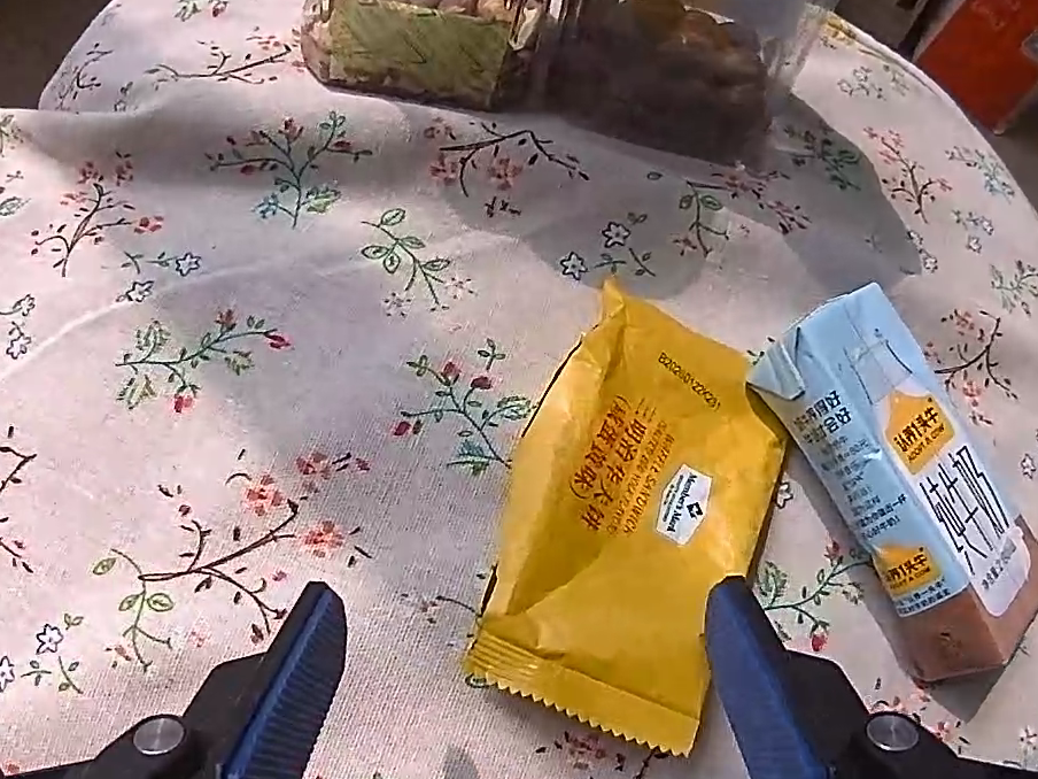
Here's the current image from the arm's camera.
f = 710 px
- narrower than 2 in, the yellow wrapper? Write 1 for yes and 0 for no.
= 0
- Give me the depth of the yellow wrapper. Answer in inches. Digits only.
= 7.8
